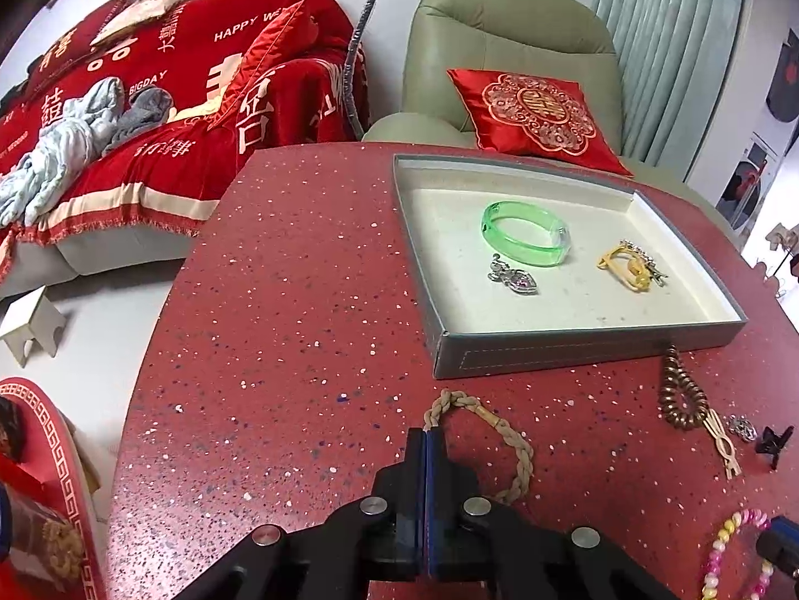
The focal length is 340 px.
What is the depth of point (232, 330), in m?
0.182
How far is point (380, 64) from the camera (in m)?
1.052
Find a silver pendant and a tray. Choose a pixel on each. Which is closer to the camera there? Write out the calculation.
Silver pendant: at (521, 282), depth ≈ 22.6 cm
Tray: at (441, 212), depth ≈ 27.4 cm
Compare the depths: 22.6 < 27.4
Closer to the camera: silver pendant
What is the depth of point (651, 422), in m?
0.176
